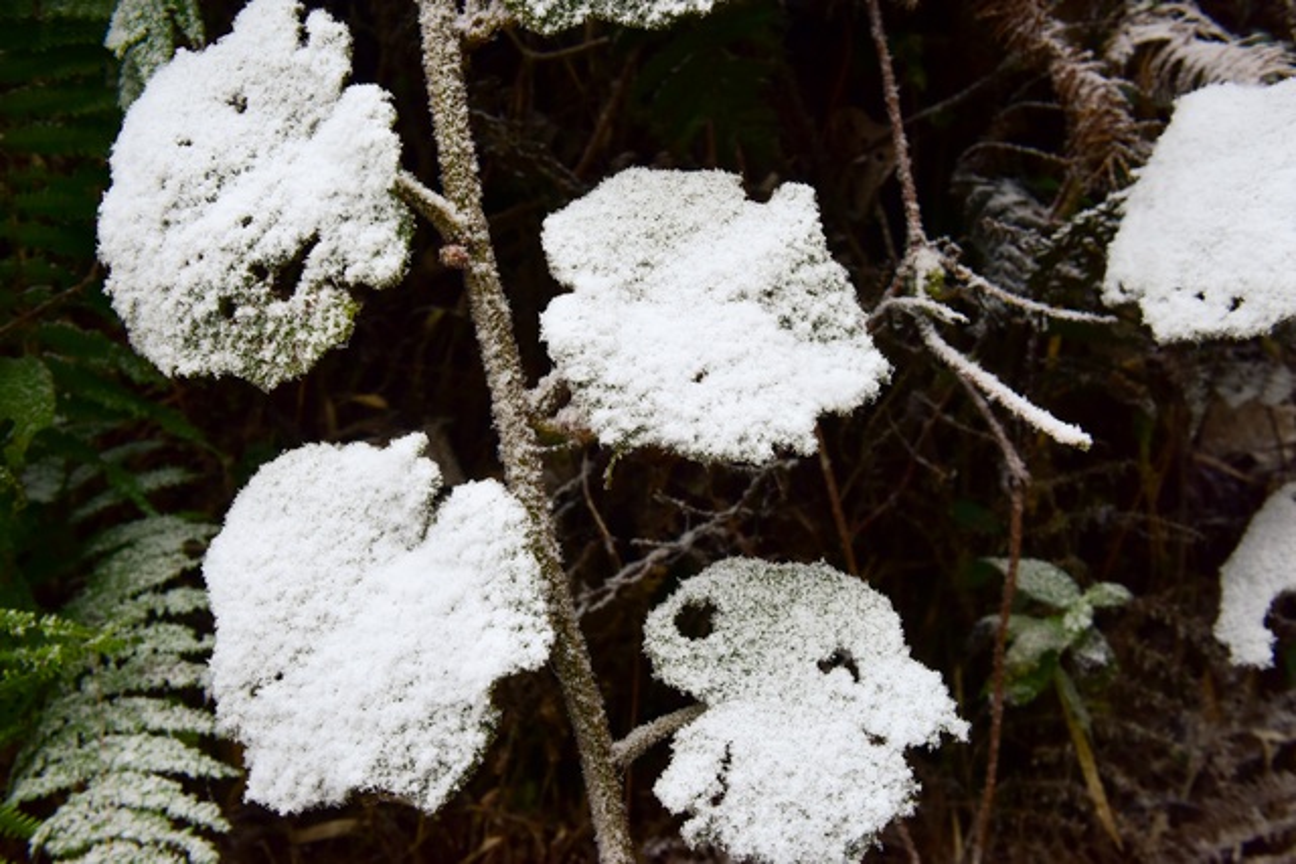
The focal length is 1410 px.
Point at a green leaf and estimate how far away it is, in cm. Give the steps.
Position in the image: (1041, 581)
Edge pixels: (987, 559), (1078, 599)
Apparent size = √((1078 − 987)² + (599 − 559)²) = 99 px
Real size ≈ 3.8 cm
Distance from the camera = focal length × real size / apparent size = 1410 × 3.8 / 99 = 54.1 cm
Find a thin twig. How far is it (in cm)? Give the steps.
Position in the image: (1003, 391)
Edge pixels: (918, 330), (1088, 448)
Apparent size = √((1088 − 918)² + (448 − 330)²) = 207 px
Real size ≈ 5.6 cm
Distance from the camera = focal length × real size / apparent size = 1410 × 5.6 / 207 = 38.1 cm
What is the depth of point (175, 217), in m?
0.390
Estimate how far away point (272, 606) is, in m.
0.372
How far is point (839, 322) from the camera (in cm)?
36.8
